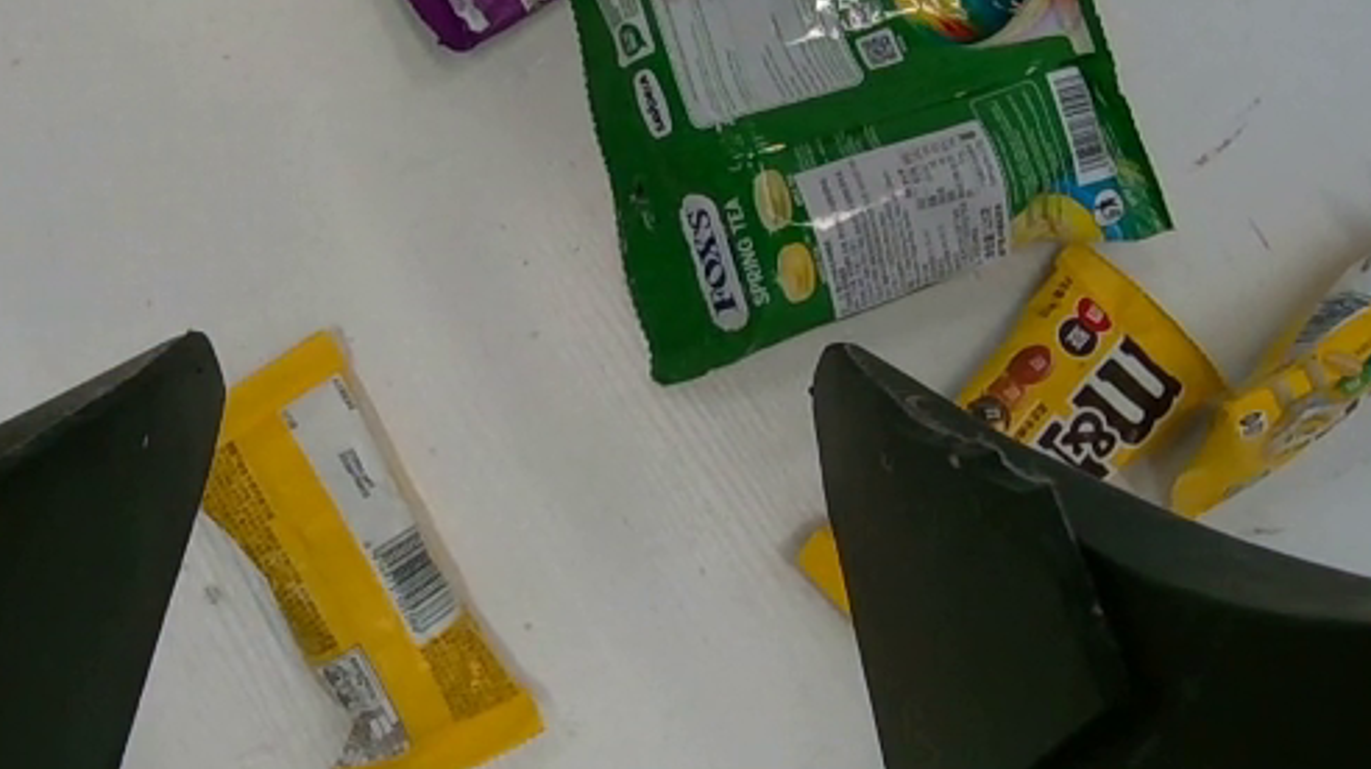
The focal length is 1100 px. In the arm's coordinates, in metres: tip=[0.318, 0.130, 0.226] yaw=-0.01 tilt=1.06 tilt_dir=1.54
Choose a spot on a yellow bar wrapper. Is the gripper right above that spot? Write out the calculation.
Yellow bar wrapper: pixel (1096, 383)
Going straight down, the gripper lands at: (522, 408)
Error right in the picture ≈ 0.181 m
Error up in the picture ≈ 0.009 m
Picture right, in the arm's axes = (cos(yaw), sin(yaw)) = (cos(-0.01), sin(-0.01)) = (1.000, -0.010)
Picture up, in the arm's axes = (-sin(yaw), cos(yaw)) = (0.010, 1.000)
Move = error right * picture right + error up * picture up = 0.181 * (1.000, -0.010) + 0.009 * (0.010, 1.000) = (0.181, 0.007) m
New position = tip + move = (0.318, 0.130) + (0.181, 0.007) = (0.499, 0.137) m
Length of the move = sqrt(0.181^2 + 0.007^2) = 0.181 m
Lined up (within 0.02 m)? 0.181 >= 0.02, so no
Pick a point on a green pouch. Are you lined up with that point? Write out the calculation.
Green pouch: pixel (848, 112)
Going straight down, the gripper lands at: (522, 408)
Error right in the picture ≈ 0.101 m
Error up in the picture ≈ 0.092 m
Picture right, in the arm's axes = (cos(yaw), sin(yaw)) = (cos(-0.01), sin(-0.01)) = (1.000, -0.010)
Picture up, in the arm's axes = (-sin(yaw), cos(yaw)) = (0.010, 1.000)
Move = error right * picture right + error up * picture up = 0.101 * (1.000, -0.010) + 0.092 * (0.010, 1.000) = (0.102, 0.091) m
New position = tip + move = (0.318, 0.130) + (0.102, 0.091) = (0.420, 0.221) m
Length of the move = sqrt(0.102^2 + 0.091^2) = 0.137 m
Lined up (within 0.02 m)? 0.137 >= 0.02, so no
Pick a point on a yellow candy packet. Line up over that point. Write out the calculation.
Yellow candy packet: pixel (310, 494)
Going straight down, the gripper lands at: (522, 408)
Error right in the picture ≈ -0.064 m
Error up in the picture ≈ -0.027 m
Picture right, in the arm's axes = (cos(yaw), sin(yaw)) = (cos(-0.01), sin(-0.01)) = (1.000, -0.010)
Picture up, in the arm's axes = (-sin(yaw), cos(yaw)) = (0.010, 1.000)
Move = error right * picture right + error up * picture up = -0.064 * (1.000, -0.010) + (-0.027) * (0.010, 1.000) = (-0.064, -0.026) m
New position = tip + move = (0.318, 0.130) + (-0.064, -0.026) = (0.254, 0.104) m
Length of the move = sqrt((-0.064)^2 + (-0.026)^2) = 0.069 m
Already lined up (within 0.02 m)? 0.069 >= 0.02, so no
